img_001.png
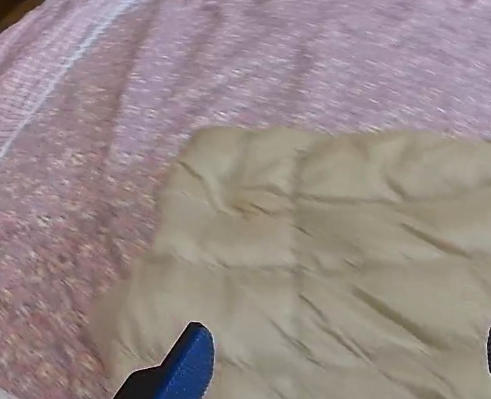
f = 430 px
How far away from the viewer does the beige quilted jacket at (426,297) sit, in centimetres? 17.5 cm.
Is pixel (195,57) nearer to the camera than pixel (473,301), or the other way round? Pixel (473,301).
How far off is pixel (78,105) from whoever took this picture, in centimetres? 39.7 cm.
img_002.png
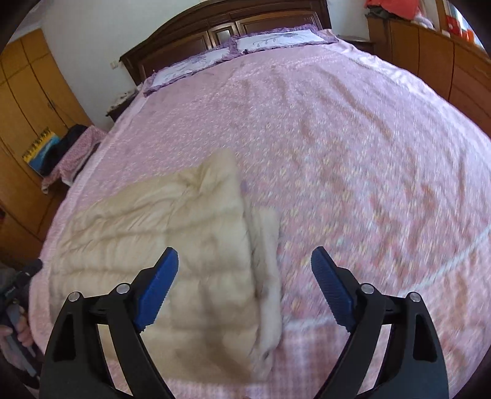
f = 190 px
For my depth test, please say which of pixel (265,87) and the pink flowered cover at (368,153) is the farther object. Pixel (265,87).
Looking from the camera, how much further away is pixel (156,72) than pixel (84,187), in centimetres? 81.8 cm.
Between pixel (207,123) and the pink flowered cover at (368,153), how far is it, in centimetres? 37.3 cm.
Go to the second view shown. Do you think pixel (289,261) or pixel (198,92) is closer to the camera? Pixel (289,261).
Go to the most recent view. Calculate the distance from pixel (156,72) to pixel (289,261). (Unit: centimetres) 190.3 cm.
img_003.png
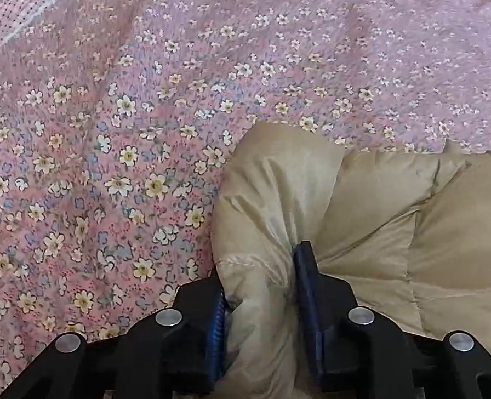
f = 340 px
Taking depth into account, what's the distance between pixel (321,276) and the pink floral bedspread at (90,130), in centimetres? 12.4 cm.
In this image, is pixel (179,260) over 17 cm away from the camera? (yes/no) No.
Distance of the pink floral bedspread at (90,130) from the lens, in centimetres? 14.8 cm.
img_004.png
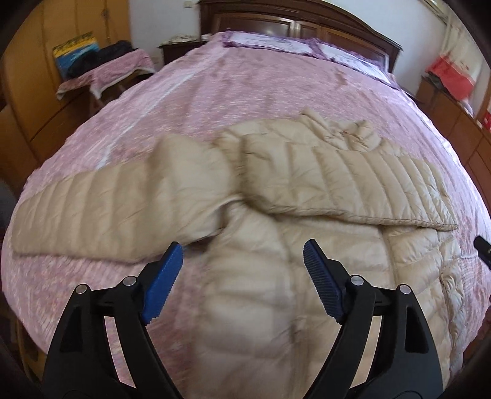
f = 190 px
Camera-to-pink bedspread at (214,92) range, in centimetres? 42.5 cm.
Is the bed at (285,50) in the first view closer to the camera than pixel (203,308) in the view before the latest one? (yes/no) No.
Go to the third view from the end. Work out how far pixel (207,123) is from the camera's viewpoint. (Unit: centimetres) 44.8 cm.
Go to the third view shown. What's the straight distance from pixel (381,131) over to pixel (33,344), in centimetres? 21.1 cm.
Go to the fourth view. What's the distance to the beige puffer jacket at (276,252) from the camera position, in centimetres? 16.6 cm.
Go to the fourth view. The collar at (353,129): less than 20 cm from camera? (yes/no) No.
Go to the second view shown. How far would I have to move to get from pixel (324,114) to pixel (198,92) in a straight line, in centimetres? 55.7 cm.
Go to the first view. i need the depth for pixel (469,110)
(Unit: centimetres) 36.8 cm.
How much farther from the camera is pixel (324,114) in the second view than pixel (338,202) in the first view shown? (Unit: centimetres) 11.3 cm.
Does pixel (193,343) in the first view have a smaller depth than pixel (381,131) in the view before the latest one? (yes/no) Yes.
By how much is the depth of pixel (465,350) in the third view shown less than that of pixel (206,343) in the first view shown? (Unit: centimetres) 5.2 cm.
